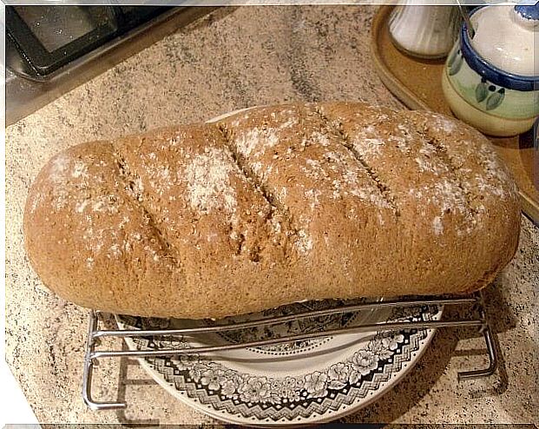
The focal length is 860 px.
distance from the loaf of bread at (273,214) to the wire rack at (381,326) is roughly 11.8 centimetres
Of the loaf of bread and the round wooden tray, nearest the camera position is the loaf of bread.
The decorative plate at (288,365) is at a depth of 63.2 centimetres.
From the lens, the wire rack at (381,326) is about 62.1 centimetres away.
